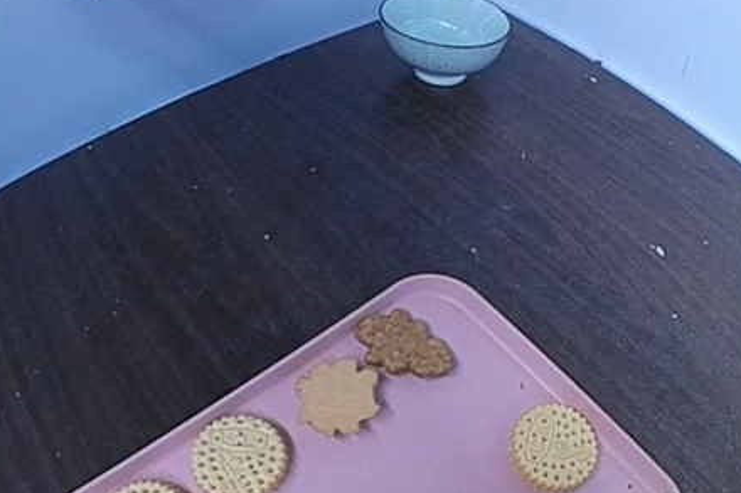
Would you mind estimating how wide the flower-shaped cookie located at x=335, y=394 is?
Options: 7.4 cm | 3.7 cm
3.7 cm
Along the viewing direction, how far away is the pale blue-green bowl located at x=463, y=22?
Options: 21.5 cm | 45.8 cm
45.8 cm
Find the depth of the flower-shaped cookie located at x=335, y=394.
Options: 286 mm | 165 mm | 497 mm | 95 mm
286 mm
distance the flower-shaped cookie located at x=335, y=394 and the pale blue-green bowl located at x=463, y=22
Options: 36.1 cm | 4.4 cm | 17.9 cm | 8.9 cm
36.1 cm
